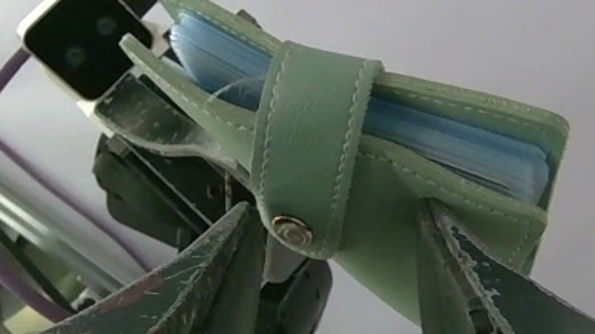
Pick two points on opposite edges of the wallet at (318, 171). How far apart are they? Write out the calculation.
Physical span ≈ 4.4 cm
Edges: (292, 248), (358, 57)
Span in pixels = √((358 − 292)² + (248 − 57)²) = 202 px
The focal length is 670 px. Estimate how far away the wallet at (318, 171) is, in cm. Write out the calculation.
Depth = focal length × physical span ÷ span in pixels = 670 × 4.4 ÷ 202 = 14.6 cm
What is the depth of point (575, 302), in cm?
68.6
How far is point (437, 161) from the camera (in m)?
0.139
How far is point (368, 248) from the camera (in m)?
0.144
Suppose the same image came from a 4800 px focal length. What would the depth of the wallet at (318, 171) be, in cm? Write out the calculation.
Depth = focal length × physical span ÷ span in pixels = 4800 × 4.4 ÷ 202 = 104.6 cm
